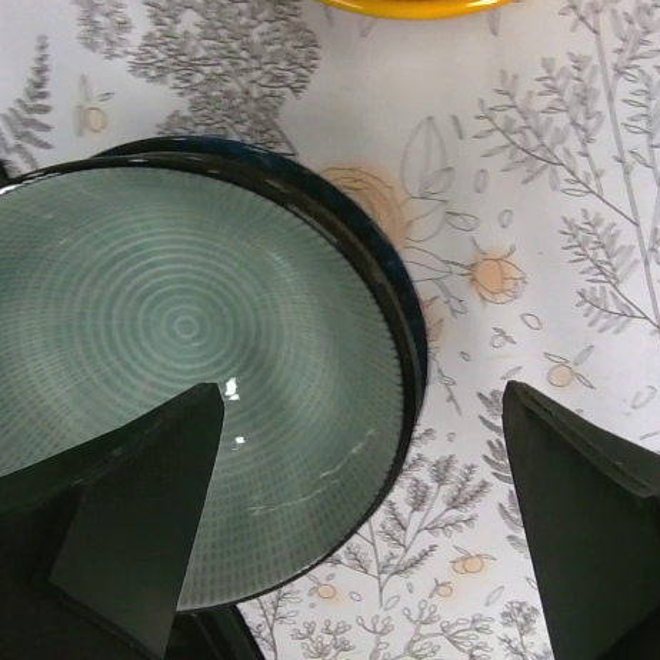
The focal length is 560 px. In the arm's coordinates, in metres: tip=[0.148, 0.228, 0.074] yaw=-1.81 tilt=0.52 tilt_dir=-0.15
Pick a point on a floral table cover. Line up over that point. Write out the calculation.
Floral table cover: at (583, 159)
Going straight down, the gripper lands at: (361, 395)
Gap right in the image ~ 0.068 m
Gap up in the image ~ 0.057 m
Image right, in the arm's axes = (cos(yaw), sin(yaw)) = (cos(-1.81), sin(-1.81)) = (-0.237, -0.972)
Image up, in the arm's axes = (-sin(yaw), cos(yaw)) = (0.972, -0.237)
Move = gap right * image right + gap up * image up = 0.068 * (-0.237, -0.972) + 0.057 * (0.972, -0.237) = (0.039, -0.080) m
Target = tip + move = (0.148, 0.228) + (0.039, -0.080) = (0.187, 0.148) m
Distance to move = sqrt(0.039**2 + (-0.080)**2) = 0.089 m
Lined up to begin with (within 0.02 m)? 0.089 >= 0.02, so no
